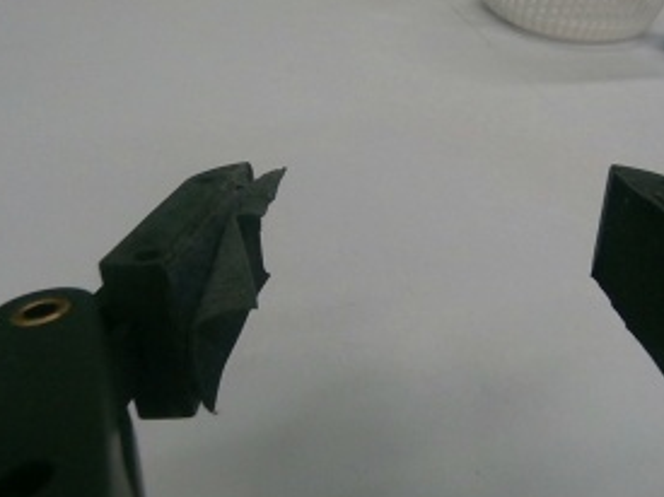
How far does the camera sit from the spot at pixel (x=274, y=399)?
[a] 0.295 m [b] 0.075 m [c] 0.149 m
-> [c] 0.149 m
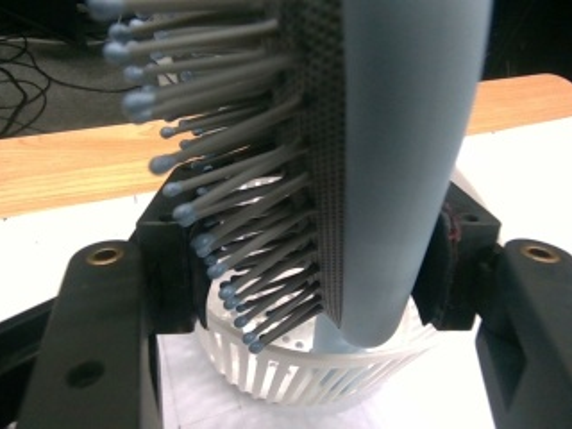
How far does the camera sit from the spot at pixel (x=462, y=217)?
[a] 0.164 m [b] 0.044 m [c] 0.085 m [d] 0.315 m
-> [c] 0.085 m
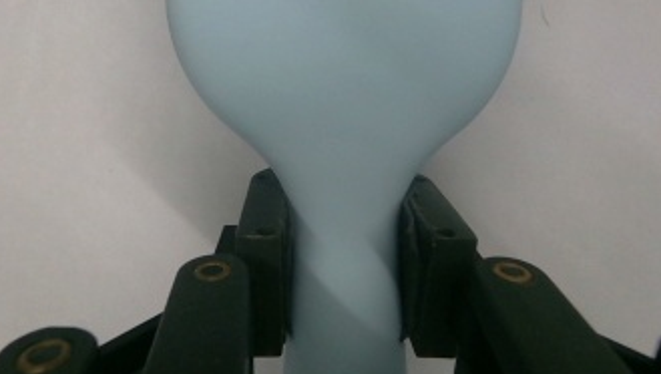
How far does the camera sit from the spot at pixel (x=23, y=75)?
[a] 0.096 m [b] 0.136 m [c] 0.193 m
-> [b] 0.136 m
